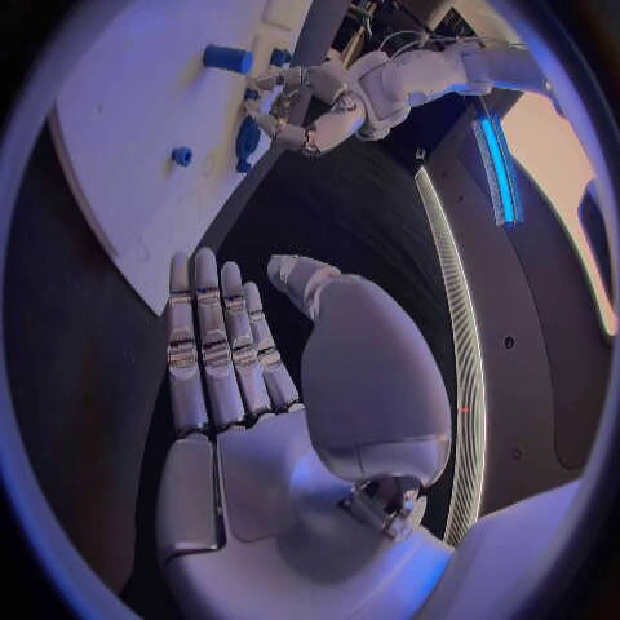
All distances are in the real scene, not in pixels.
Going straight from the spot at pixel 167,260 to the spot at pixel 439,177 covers 328.0 cm.
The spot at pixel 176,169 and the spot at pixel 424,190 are 333.0 cm apart.
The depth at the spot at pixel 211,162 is 17.1 cm.
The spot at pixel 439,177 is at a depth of 192.3 cm.
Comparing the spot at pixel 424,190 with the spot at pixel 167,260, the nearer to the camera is the spot at pixel 167,260.
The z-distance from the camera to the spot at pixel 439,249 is 182.7 cm.
